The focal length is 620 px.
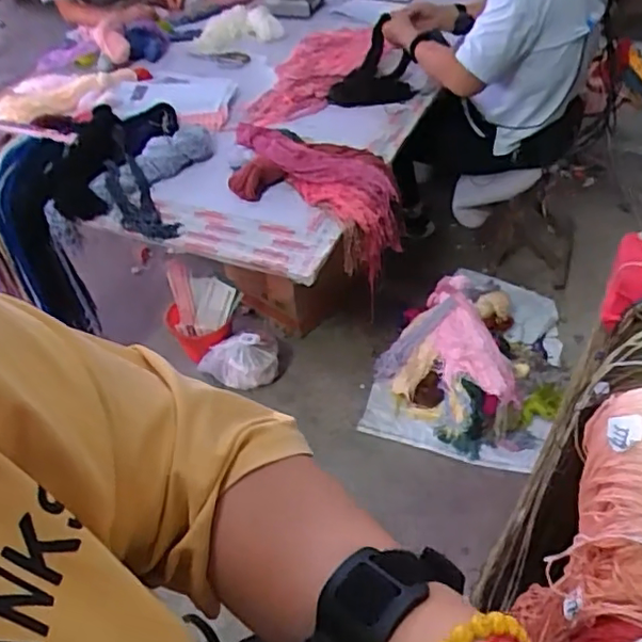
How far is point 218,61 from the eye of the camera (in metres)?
1.765

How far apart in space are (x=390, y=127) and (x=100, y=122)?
71.2cm

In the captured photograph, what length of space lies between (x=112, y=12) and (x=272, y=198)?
1239 millimetres

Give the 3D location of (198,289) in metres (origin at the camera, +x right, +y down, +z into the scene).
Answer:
(-0.351, -0.090, 1.780)

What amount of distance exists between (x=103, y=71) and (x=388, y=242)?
3.404 ft

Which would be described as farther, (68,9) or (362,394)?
(68,9)

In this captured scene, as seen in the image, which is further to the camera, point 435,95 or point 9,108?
point 9,108

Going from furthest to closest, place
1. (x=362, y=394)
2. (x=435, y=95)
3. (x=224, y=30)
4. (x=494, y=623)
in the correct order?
(x=224, y=30) > (x=362, y=394) > (x=435, y=95) > (x=494, y=623)

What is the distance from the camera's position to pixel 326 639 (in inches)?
9.84

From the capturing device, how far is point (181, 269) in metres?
1.827

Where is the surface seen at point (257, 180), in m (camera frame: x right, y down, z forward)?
(-0.136, -0.301, 1.332)

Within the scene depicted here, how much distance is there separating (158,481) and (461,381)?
1.406 m

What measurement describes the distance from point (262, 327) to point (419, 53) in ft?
2.936

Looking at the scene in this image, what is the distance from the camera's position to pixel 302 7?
1872mm

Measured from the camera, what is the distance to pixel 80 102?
1625mm

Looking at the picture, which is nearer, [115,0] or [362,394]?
[362,394]

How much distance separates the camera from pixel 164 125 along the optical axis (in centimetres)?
147.1

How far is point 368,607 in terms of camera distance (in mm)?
240

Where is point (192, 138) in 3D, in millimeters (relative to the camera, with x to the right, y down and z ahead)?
(-297, -422, 1430)

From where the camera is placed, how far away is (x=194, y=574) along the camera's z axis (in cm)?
28.2

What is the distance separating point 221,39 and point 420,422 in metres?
1.270

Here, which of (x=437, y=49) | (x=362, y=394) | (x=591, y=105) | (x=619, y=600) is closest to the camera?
(x=619, y=600)

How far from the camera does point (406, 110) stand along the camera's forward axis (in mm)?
1458
